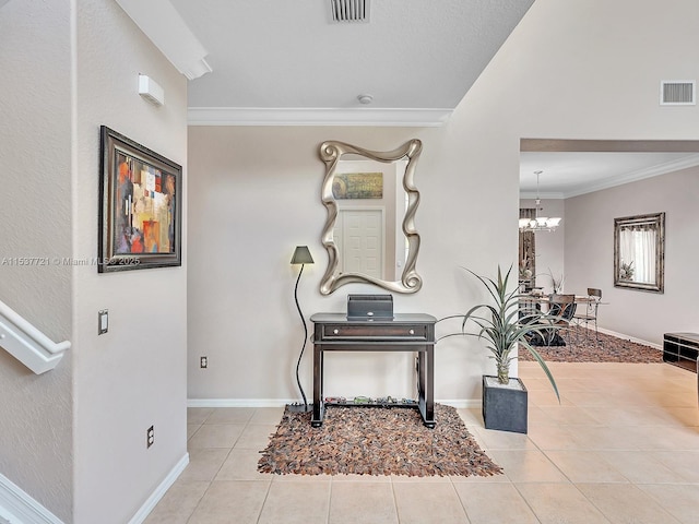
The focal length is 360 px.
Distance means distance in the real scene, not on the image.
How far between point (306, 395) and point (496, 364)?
1746 millimetres

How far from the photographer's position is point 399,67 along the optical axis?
2.39 m

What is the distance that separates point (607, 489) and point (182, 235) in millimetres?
3048

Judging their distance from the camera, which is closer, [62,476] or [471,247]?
[62,476]

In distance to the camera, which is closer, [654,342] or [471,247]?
[471,247]

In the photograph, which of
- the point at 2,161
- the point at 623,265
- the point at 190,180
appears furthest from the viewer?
the point at 623,265

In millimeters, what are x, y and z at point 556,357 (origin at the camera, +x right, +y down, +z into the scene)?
(2853, 1317, 4918)

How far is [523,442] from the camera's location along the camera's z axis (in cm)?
268

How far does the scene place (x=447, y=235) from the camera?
3273 mm

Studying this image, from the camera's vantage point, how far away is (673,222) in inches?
201

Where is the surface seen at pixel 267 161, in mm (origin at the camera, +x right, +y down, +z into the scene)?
(-751, -920, 3248)

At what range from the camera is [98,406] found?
1535mm

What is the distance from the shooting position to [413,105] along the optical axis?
119 inches

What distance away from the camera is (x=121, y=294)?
169cm

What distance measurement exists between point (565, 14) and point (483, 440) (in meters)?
3.76

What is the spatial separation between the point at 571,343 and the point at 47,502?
642cm

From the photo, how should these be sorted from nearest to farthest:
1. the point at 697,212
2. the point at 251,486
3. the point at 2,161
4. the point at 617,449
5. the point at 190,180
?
1. the point at 2,161
2. the point at 251,486
3. the point at 617,449
4. the point at 190,180
5. the point at 697,212

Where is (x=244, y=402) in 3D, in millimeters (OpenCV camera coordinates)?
(-971, 1293, 3287)

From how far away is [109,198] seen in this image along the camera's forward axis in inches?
61.7

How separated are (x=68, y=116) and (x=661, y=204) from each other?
22.8 ft

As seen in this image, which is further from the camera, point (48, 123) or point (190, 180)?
point (190, 180)

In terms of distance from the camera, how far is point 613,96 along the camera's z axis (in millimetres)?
3248

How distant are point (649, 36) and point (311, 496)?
4.65 m
